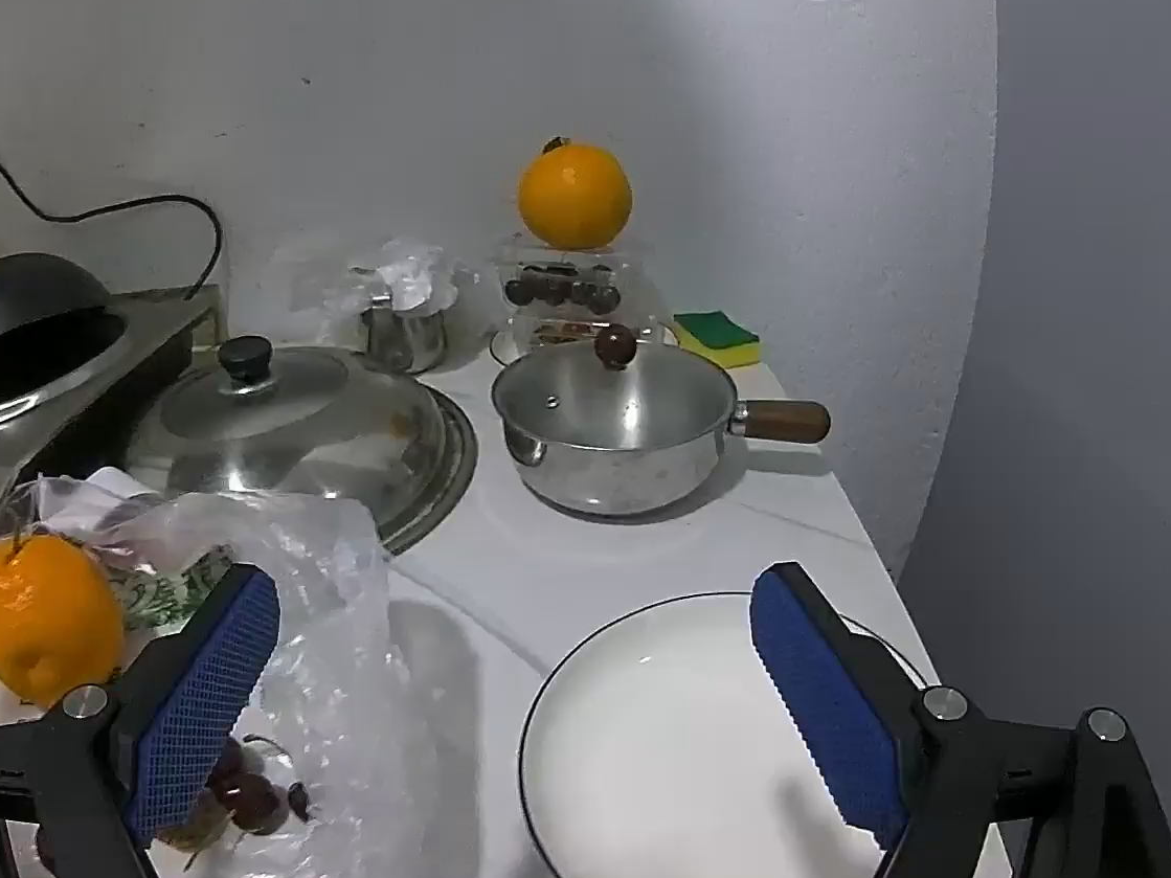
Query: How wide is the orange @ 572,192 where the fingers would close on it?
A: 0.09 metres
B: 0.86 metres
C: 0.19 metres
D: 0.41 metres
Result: A: 0.09 metres
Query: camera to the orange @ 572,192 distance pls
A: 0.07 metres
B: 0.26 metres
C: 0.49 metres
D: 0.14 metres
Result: C: 0.49 metres
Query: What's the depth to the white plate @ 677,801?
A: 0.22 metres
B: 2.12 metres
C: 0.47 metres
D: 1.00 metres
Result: A: 0.22 metres
